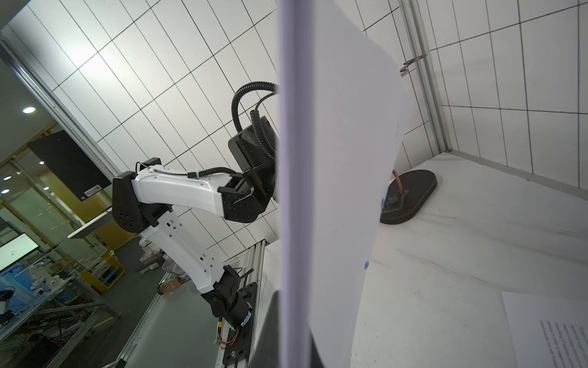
Operator: distance camera pixel (138, 350)
Robot: about 0.684 meters
Operator: Work out how far pixel (435, 213) is from the camera's viewpoint.
Robot: about 0.510 meters
Operator: Depth reading at pixel (468, 310)?
Robot: about 0.330 meters
